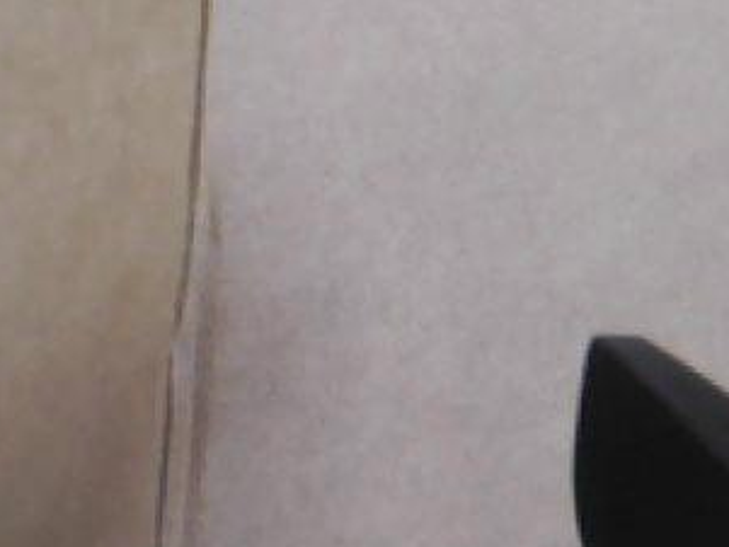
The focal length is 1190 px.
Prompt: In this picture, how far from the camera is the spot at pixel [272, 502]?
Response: The spot at pixel [272, 502] is at a depth of 0.155m.

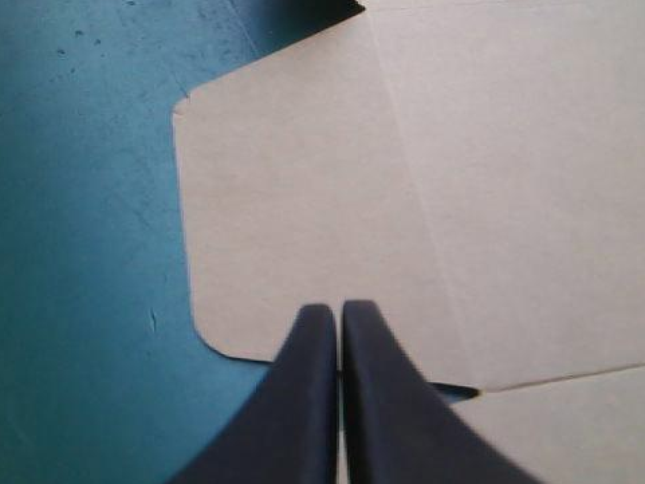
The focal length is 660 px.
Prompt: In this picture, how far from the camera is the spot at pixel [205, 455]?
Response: The spot at pixel [205, 455] is at a depth of 0.076m.

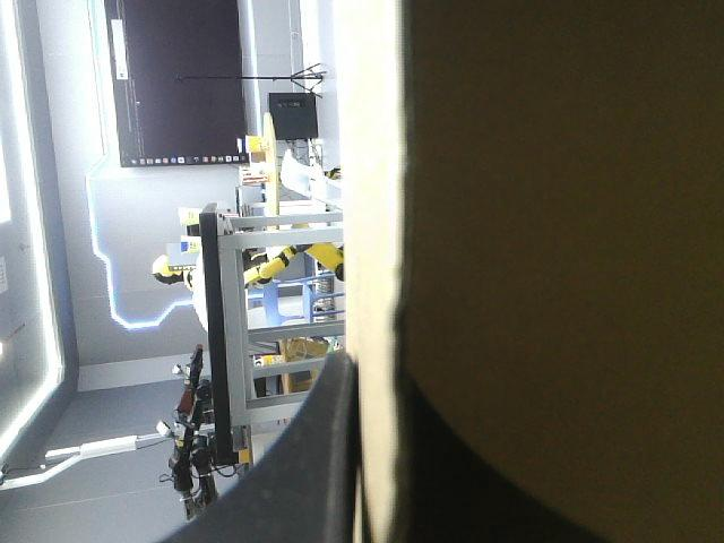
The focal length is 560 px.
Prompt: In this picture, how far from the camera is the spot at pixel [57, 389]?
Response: The spot at pixel [57, 389] is at a depth of 5.092m.

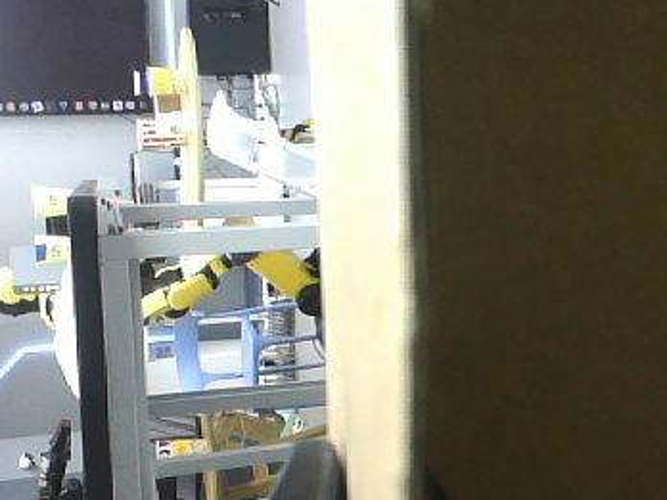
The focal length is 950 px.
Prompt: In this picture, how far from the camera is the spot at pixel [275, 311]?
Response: The spot at pixel [275, 311] is at a depth of 5.522m.

